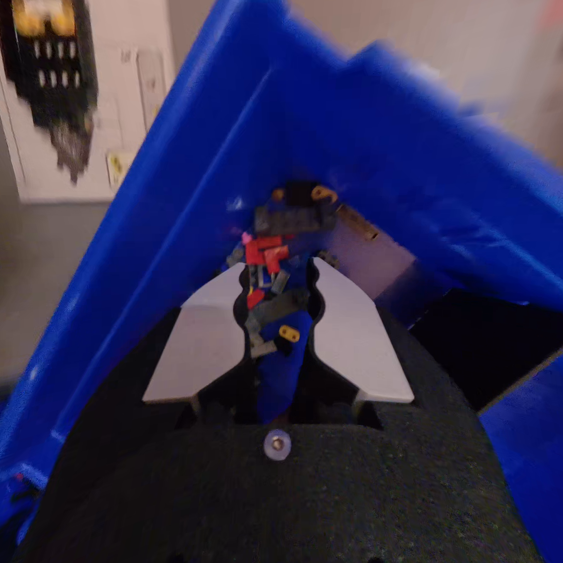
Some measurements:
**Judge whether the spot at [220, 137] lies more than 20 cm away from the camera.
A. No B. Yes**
A. No

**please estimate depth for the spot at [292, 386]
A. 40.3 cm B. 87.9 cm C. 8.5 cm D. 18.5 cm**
D. 18.5 cm

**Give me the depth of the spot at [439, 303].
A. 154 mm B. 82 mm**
A. 154 mm

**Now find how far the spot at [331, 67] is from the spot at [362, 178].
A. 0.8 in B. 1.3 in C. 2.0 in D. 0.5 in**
C. 2.0 in

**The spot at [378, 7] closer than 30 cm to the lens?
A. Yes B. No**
A. Yes

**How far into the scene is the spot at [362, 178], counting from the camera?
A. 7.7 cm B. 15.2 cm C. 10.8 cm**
C. 10.8 cm

